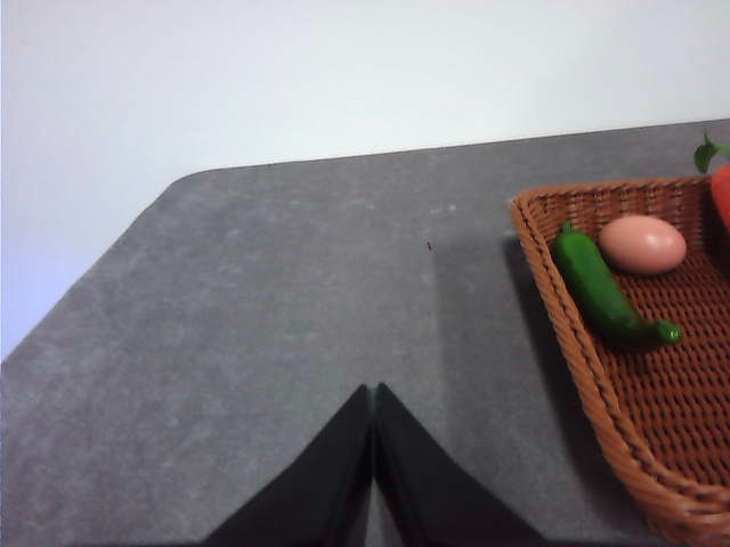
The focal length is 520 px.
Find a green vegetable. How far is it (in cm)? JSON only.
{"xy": [605, 304], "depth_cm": 33.3}
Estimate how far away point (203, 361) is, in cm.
38.5
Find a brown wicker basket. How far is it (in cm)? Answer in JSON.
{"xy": [657, 405], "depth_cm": 29.0}
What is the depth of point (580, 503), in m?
0.258
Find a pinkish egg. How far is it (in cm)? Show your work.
Pixel: (645, 245)
Endpoints: (642, 215), (642, 274)
Size in the image = 274 - 215 = 59 px
Physical size ≈ 4.4 cm
Distance from the camera = focal length × physical size / size in the image = 520 × 4.4 / 59 = 38.8 cm
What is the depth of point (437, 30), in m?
0.655
